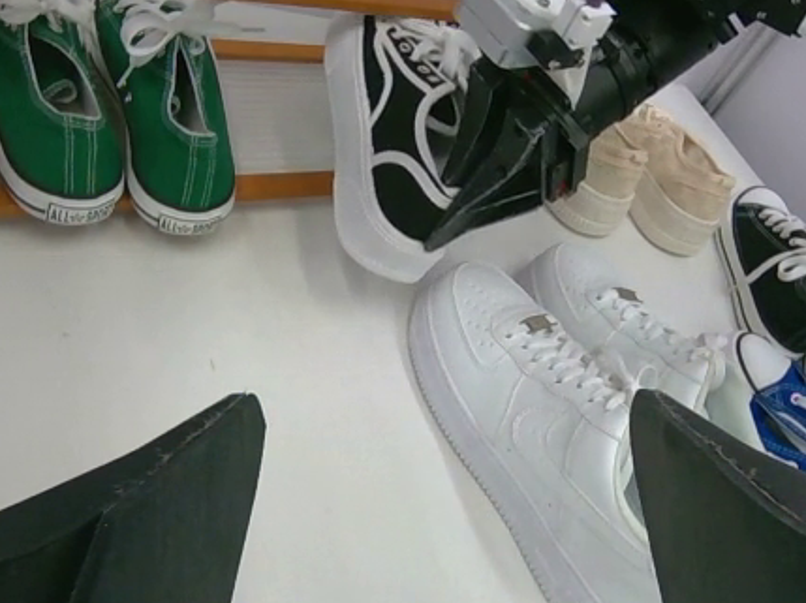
Q: Direction check: does moving the shoe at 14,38 to the white sneaker at 570,278 mean going left or right in the image? Format: JSON
A: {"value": "right"}
Q: Is the shoe sitting left or right of the black-and-white sneaker at 395,70 in the photo? Format: JSON
A: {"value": "left"}
Q: The shoe stays where it is. Does the white sneaker at 570,278 need to move up or down in the image to get there? Format: JSON
A: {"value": "up"}
Q: in the picture, is the black-and-white sneaker at 395,70 down or up relative to the white sneaker at 570,278? Format: JSON
A: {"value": "up"}
